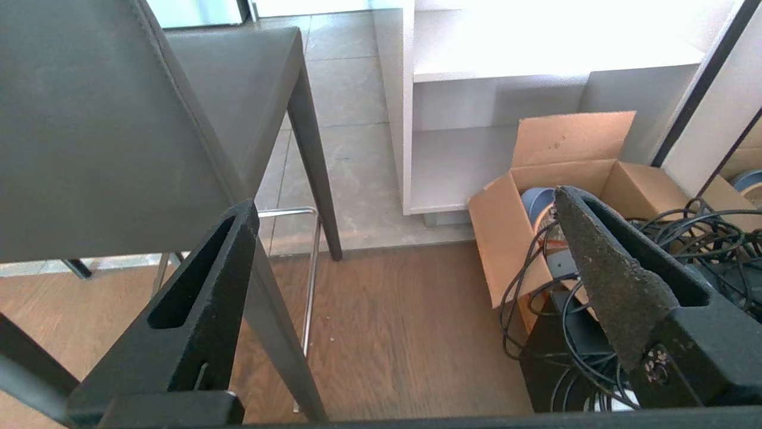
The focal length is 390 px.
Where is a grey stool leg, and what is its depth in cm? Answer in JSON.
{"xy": [265, 311], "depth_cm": 40.0}
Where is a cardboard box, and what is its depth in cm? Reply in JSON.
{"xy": [567, 149], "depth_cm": 80.7}
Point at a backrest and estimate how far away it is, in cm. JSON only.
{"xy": [120, 182], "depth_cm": 26.7}
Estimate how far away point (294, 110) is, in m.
0.648
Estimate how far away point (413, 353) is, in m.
0.808
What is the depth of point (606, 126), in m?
0.766
